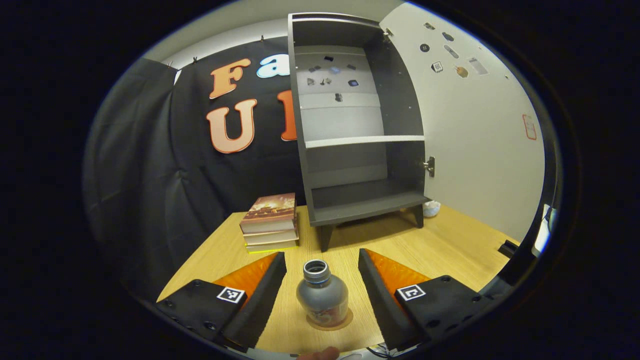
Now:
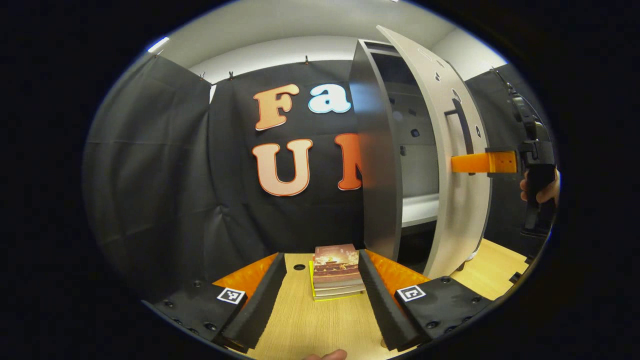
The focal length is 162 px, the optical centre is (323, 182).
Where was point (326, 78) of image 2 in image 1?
[276, 50]
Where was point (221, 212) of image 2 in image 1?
[180, 176]
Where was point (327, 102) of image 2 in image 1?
[274, 68]
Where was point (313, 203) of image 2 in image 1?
[259, 156]
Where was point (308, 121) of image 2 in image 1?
[255, 85]
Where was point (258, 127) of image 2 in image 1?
[211, 96]
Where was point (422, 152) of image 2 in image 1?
[361, 99]
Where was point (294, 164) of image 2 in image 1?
[240, 122]
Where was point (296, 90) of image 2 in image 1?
[248, 62]
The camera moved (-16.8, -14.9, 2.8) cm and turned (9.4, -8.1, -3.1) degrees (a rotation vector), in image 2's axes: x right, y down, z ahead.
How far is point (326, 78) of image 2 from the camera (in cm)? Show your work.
Same point in image 1: (276, 50)
Lens distortion: too large to triangulate
Depth by eye: about 80.5 cm
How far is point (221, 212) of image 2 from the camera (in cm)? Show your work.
Same point in image 1: (180, 176)
Lens distortion: too large to triangulate
Depth by eye: about 75.3 cm
